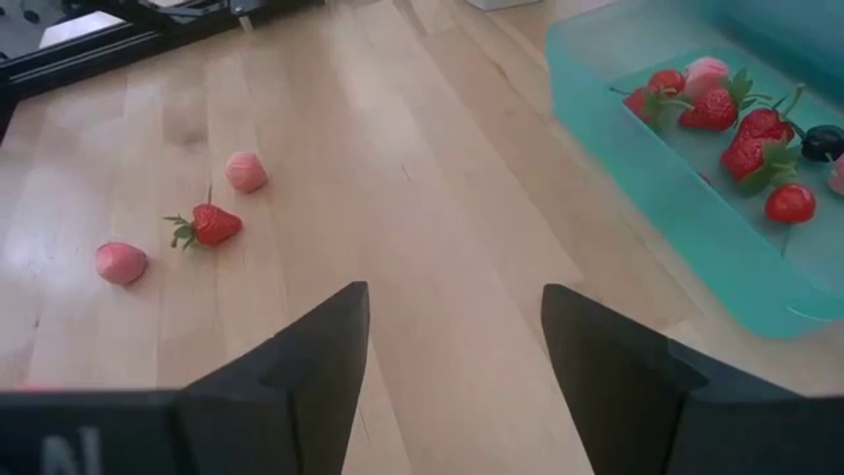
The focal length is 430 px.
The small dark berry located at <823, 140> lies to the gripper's right.
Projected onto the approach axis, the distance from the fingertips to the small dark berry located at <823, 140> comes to 18.9 centimetres.
